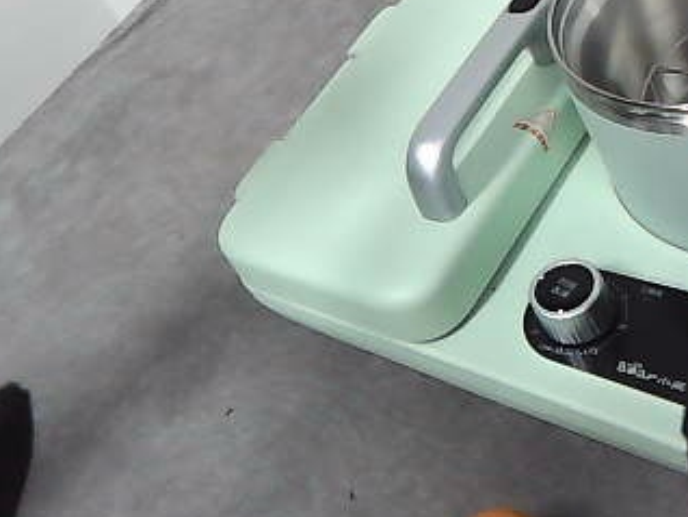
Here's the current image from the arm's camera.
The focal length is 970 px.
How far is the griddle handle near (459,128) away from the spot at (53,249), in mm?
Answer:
443
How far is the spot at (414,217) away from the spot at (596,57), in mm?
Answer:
117
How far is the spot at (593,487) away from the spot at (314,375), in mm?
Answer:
180
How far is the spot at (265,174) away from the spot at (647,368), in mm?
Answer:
251
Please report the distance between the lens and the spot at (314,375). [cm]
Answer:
56.7
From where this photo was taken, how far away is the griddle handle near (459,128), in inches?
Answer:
17.8
